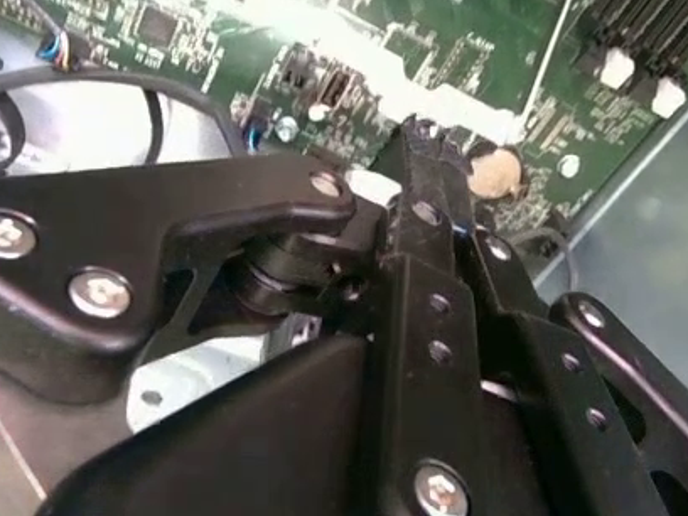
**When you look at this picture and think about how far things are from the camera, which would you say is nearer, the spot at x=100, y=78 or the spot at x=307, y=430?**
spot at x=307, y=430

**Estimate the camera's range to the spot at x=491, y=422. (Unit: inches)**
3.4

**How far back from the lens is the spot at x=64, y=215? (Unit: inches)**
3.1

**Using depth, how far is the spot at x=248, y=479 from the spot at x=491, y=422? (Unit: inches)**
1.4

**What's the distance from my viewpoint to the spot at x=189, y=452? (Unit: inches)**
2.5

**Would you say the spot at x=248, y=479 lies more than 3.1 inches from where the camera is? Return a boolean.**
false

**I want to know how far the spot at x=10, y=208 is from the camera. (Unit: inches)**
2.9

**how far is it the spot at x=307, y=430 to the spot at x=64, y=215
(Unit: inches)**
1.5

